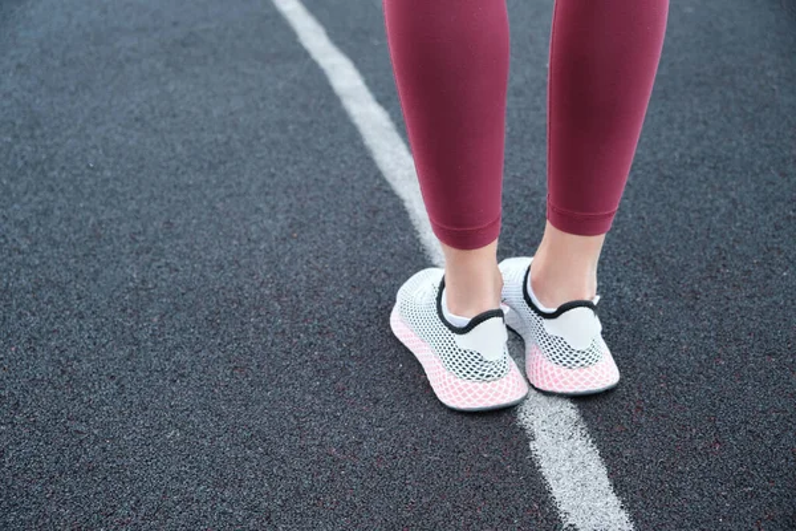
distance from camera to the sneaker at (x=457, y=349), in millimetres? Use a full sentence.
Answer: The sneaker at (x=457, y=349) has a depth from the camera of 1195 millimetres.
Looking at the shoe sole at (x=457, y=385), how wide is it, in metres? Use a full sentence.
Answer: The shoe sole at (x=457, y=385) is roughly 0.094 metres across.
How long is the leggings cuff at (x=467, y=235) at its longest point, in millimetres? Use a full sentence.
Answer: A ruler laid along the leggings cuff at (x=467, y=235) would read about 70 millimetres.
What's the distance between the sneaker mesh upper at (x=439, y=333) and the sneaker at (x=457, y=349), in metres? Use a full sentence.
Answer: Between the sneaker mesh upper at (x=439, y=333) and the sneaker at (x=457, y=349), the distance is 0.033 metres.
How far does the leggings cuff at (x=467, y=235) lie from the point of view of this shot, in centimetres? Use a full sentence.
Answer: The camera sees the leggings cuff at (x=467, y=235) at a depth of 108.3 centimetres.
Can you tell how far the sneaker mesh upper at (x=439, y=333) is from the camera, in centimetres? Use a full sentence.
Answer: The sneaker mesh upper at (x=439, y=333) is at a depth of 121.5 centimetres.
